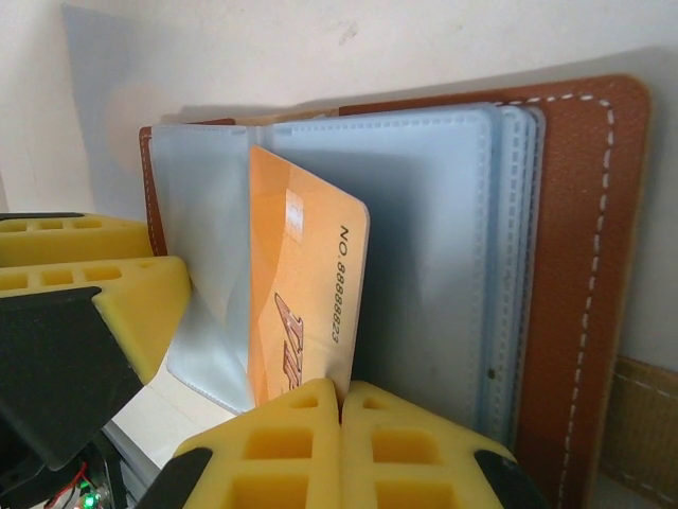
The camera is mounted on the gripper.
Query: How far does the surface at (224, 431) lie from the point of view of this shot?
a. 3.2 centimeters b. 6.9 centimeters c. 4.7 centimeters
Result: b. 6.9 centimeters
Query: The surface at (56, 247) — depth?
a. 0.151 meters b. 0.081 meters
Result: a. 0.151 meters
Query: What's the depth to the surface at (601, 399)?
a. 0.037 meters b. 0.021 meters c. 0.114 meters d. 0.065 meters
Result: d. 0.065 meters
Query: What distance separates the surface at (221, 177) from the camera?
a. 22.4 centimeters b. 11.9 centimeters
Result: b. 11.9 centimeters
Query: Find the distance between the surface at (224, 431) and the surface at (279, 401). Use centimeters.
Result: 1.4 centimeters
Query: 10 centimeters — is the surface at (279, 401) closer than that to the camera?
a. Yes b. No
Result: a. Yes
